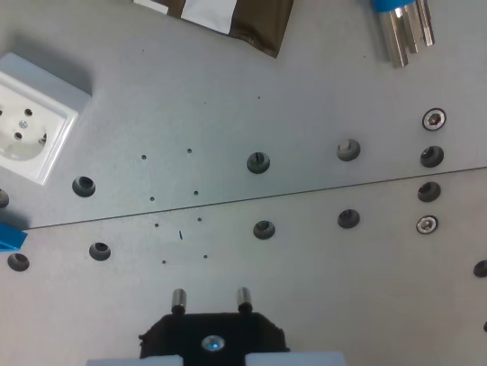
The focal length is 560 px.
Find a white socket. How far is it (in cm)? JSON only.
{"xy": [28, 112], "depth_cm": 37.8}
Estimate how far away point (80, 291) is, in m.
0.480
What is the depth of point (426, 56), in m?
0.397
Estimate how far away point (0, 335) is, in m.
0.499
